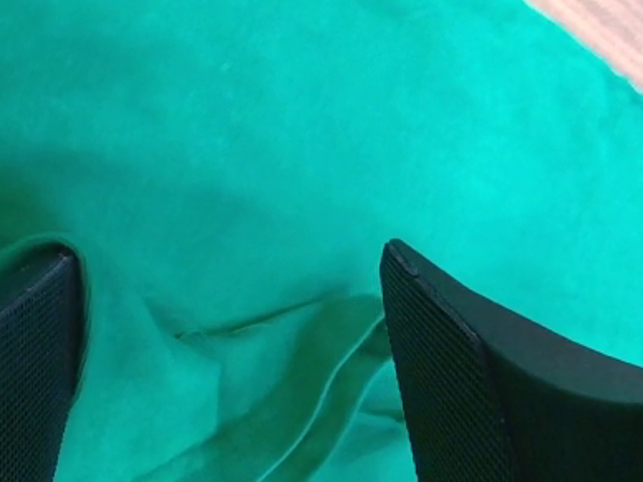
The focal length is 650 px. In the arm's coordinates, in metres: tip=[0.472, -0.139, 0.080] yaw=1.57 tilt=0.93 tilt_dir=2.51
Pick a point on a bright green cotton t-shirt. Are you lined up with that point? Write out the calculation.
Bright green cotton t-shirt: at (141, 15)
Spot straight below the gripper: (121, 209)
Gap right in the picture: about 0.008 m
Gap up in the picture: about 0.057 m
Picture right, in the arm's axes = (cos(yaw), sin(yaw)) = (cos(1.57), sin(1.57)) = (0.001, 1.000)
Picture up, in the arm's axes = (-sin(yaw), cos(yaw)) = (-1.000, 0.001)
Move = gap right * picture right + gap up * picture up = 0.008 * (0.001, 1.000) + 0.057 * (-1.000, 0.001) = (-0.057, 0.008) m
New position = tip + move = (0.472, -0.139) + (-0.057, 0.008) = (0.415, -0.131) m
Distance to move = sqrt((-0.057)^2 + 0.008^2) = 0.058 m
Lined up (within 0.02 m)? 0.058 >= 0.02, so no
